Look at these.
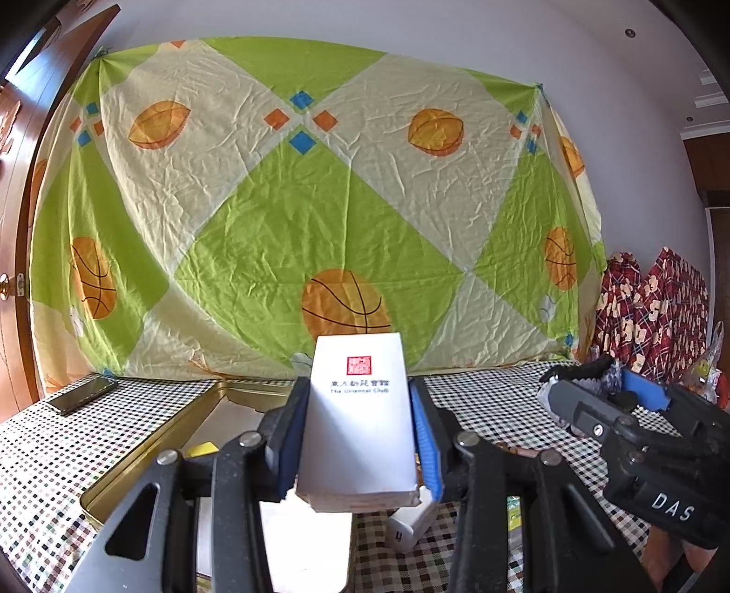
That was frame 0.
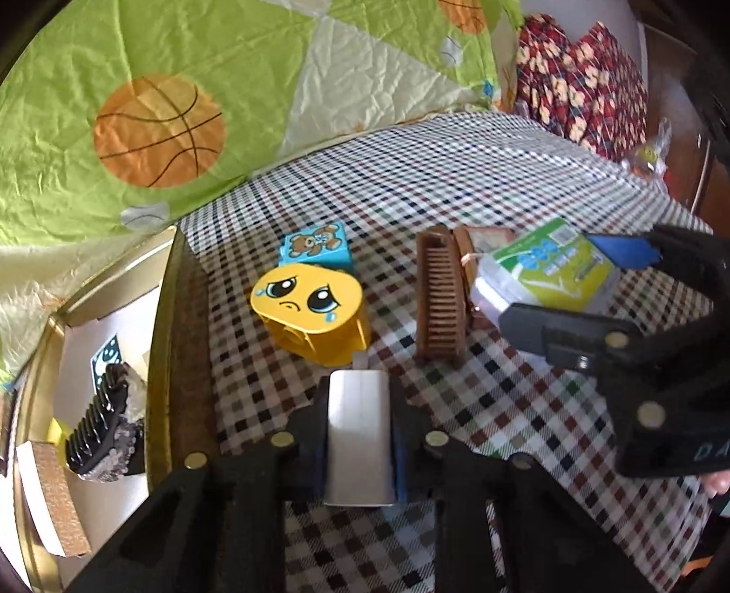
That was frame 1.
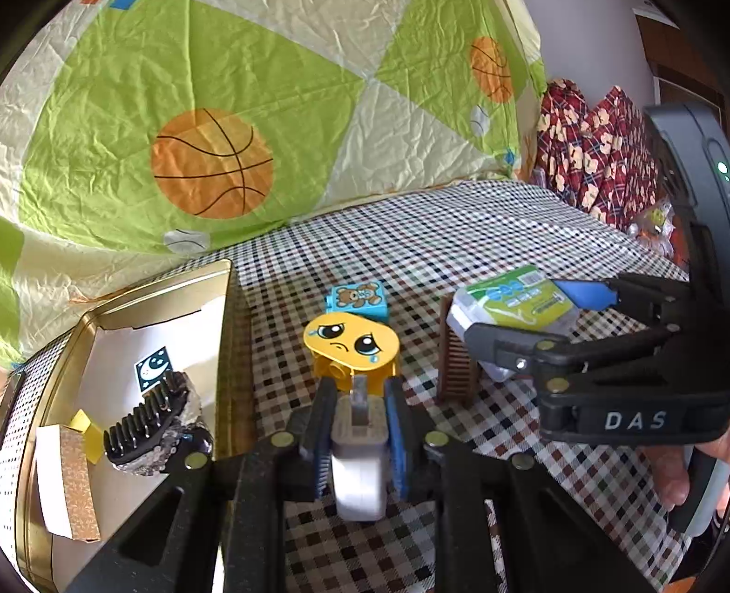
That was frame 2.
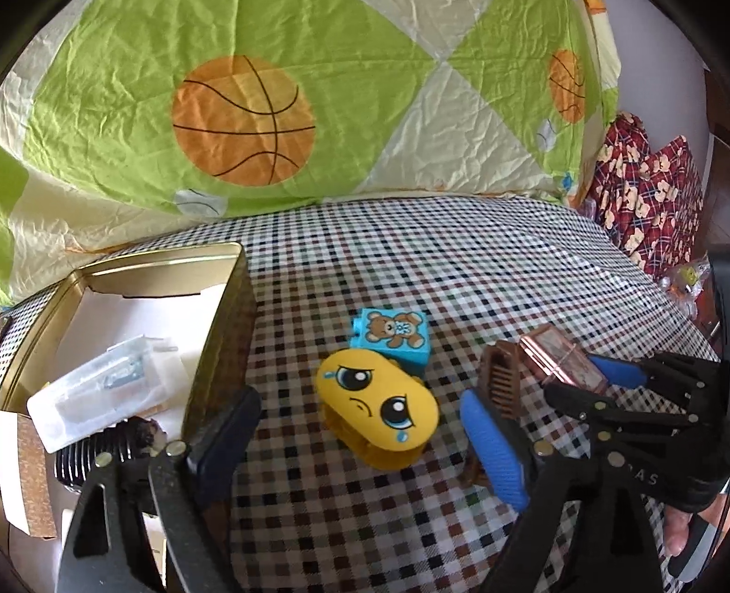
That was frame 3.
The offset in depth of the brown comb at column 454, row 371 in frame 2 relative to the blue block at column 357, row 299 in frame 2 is -4 centimeters.
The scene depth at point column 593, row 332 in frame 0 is 66 centimeters.
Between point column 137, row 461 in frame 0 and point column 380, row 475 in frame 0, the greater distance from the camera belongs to point column 137, row 461 in frame 0.
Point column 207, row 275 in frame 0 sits 42 centimeters from the camera.
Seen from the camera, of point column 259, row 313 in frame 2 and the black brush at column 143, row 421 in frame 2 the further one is point column 259, row 313 in frame 2.
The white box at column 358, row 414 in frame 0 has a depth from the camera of 10 centimeters.
